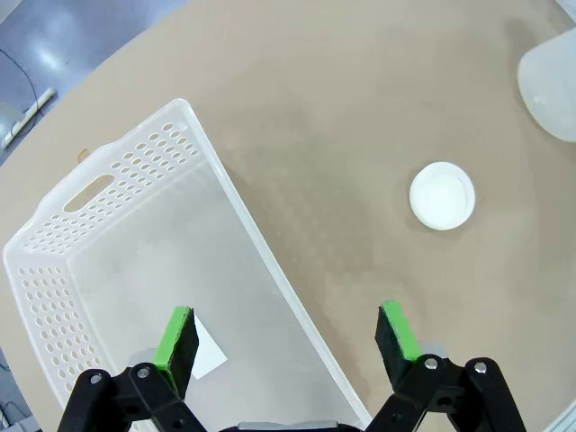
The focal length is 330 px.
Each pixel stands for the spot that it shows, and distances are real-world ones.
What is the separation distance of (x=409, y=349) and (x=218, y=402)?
0.662ft

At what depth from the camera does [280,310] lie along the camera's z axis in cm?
24.7

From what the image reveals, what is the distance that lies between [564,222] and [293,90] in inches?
11.24

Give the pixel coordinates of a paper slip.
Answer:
[204, 346]

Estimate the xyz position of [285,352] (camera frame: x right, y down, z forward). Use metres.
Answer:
(0.000, 0.102, 0.242)

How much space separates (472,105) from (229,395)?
332mm

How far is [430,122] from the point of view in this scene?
0.253 metres

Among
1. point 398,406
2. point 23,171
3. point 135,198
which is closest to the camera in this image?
point 398,406

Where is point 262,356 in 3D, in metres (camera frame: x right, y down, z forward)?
(-0.019, 0.107, 0.243)

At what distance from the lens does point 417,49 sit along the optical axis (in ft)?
0.864

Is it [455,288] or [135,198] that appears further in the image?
[135,198]

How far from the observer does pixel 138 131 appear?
0.197 metres

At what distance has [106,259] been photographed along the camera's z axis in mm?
266

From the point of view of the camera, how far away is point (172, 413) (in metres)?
0.075

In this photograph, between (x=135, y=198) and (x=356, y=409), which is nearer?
(x=356, y=409)

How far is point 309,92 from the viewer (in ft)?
0.879

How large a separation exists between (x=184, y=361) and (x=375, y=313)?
0.542 feet

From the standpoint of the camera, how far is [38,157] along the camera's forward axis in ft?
0.973
